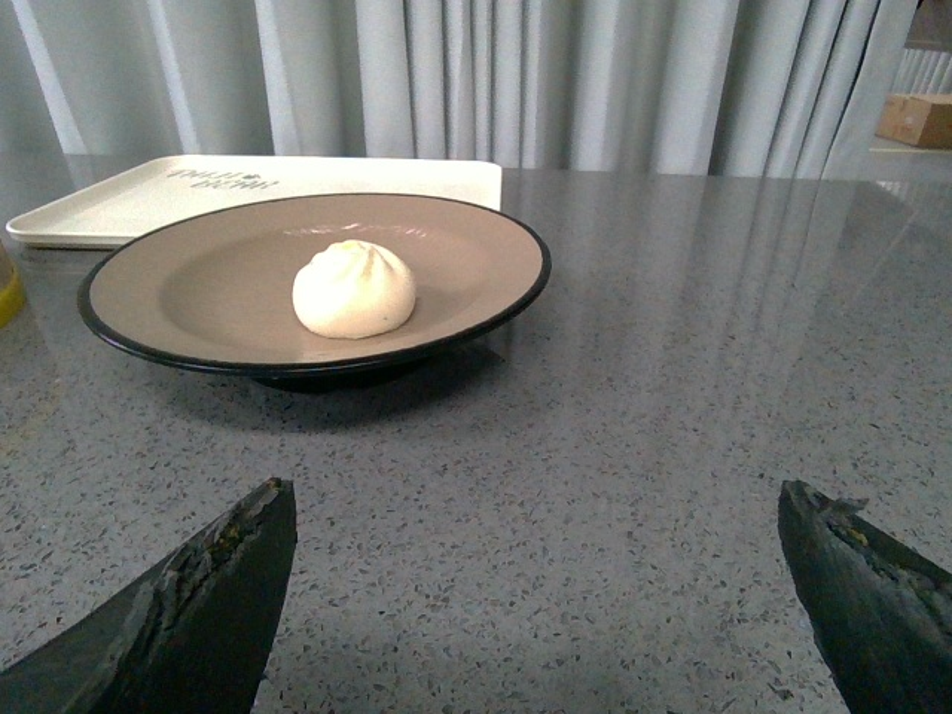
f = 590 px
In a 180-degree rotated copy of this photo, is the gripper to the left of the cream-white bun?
yes
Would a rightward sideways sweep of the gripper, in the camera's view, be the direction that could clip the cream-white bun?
no
